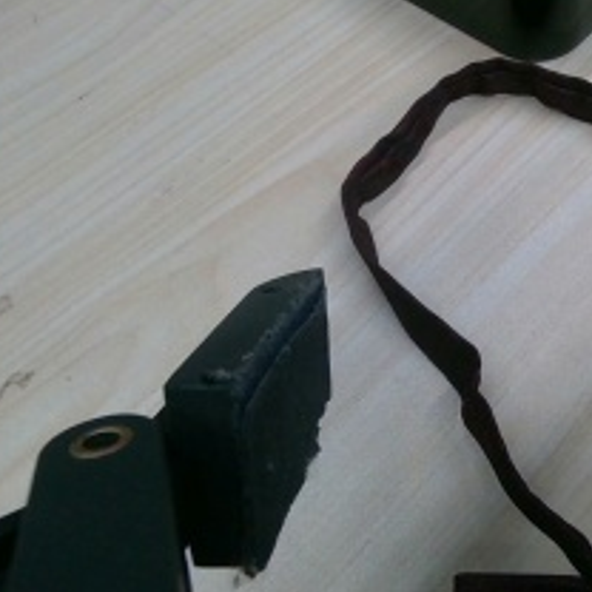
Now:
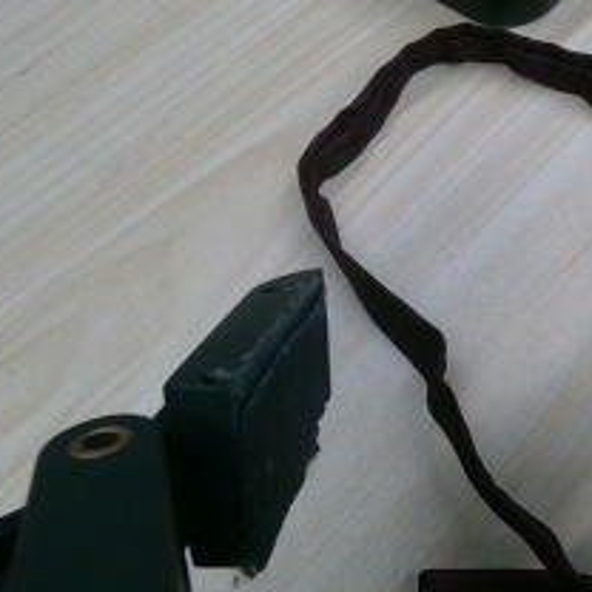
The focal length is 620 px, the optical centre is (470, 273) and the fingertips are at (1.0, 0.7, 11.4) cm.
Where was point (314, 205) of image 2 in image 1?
[355, 225]
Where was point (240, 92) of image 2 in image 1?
[284, 119]
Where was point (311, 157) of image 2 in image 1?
[353, 182]
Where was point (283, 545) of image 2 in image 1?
[321, 547]
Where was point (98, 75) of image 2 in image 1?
[150, 101]
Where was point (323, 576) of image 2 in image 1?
[361, 578]
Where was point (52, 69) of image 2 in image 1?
[108, 95]
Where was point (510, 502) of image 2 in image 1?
[544, 507]
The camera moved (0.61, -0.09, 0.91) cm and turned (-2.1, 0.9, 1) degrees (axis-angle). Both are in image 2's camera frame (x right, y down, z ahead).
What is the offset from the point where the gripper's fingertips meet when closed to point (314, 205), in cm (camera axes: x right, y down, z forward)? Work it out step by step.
Same point in image 1: (355, 225)
Lens distortion: small
Corrected for the turn = (355, 225) rotated by (2.1, -0.9, -1) degrees = (343, 204)
Parallax in x = 343 − 314 = 29 px
Pixels from centre = 343 − 470 = -127 px
Depth = (focal length × move right − pixels from centre × move ahead) ÷ parallax = (620 × 0.61 − (-127) × 0.91) ÷ 29 = (378.2 − (-115.57)) ÷ 29 = 493.77 ÷ 29 = 17.0 cm
Right of the camera = (x − centre x) × depth ÷ focal length = (314 − 470) × 17.0 ÷ 620 = -4.3 cm
Down from the camera = (y − centre y) × depth ÷ focal length = (205 − 273) × 17.0 ÷ 620 = -1.9 cm
From the fingertips = (right, down, depth) − fingertips = (-4.3, -1.9, 17.0) − (1.0, 0.7, 11.4) = (-5.3, -2.6, 5.6) cm
Between the fingers? no
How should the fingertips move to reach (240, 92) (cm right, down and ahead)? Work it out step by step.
Same point in image 1: (284, 119)
Lens distortion: small
Corrected for the turn = (284, 119) rotated by (2.1, -0.9, -1) degrees = (269, 97)
Parallax in x = 269 − 240 = 29 px
Pixels from centre = 269 − 470 = -201 px
Depth = (focal length × move right − pixels from centre × move ahead) ÷ parallax = (620 × 0.61 − (-201) × 0.91) ÷ 29 = (378.2 − (-182.91)) ÷ 29 = 561.11 ÷ 29 = 19.3 cm
Right of the camera = (x − centre x) × depth ÷ focal length = (240 − 470) × 19.3 ÷ 620 = -7.2 cm
Down from the camera = (y − centre y) × depth ÷ focal length = (92 − 273) × 19.3 ÷ 620 = -5.6 cm
From the fingertips = (right, down, depth) − fingertips = (-7.2, -5.6, 19.3) − (1.0, 0.7, 11.4) = (-8.2, -6.3, 7.9) cm
Between the fingers? no
